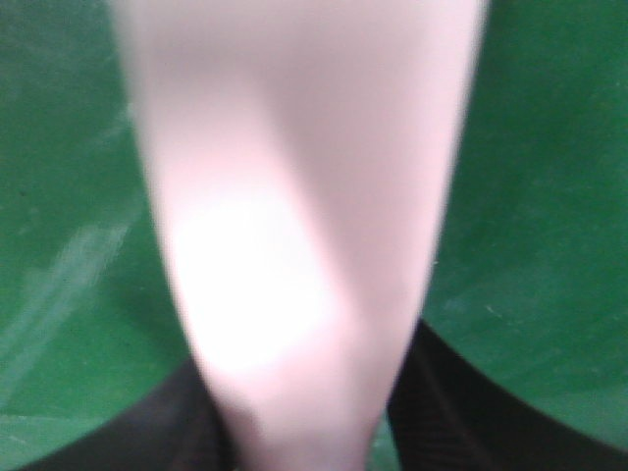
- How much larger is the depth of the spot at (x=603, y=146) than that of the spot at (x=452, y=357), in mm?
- 28 mm
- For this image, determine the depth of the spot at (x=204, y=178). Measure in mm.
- 81 mm
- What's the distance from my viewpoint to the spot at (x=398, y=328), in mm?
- 105 mm
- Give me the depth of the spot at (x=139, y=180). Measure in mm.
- 123 mm
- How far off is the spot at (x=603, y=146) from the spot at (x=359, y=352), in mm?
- 81 mm
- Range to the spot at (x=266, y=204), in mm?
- 78 mm
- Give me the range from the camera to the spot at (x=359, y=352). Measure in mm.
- 86 mm
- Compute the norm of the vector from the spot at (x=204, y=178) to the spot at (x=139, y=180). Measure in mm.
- 49 mm
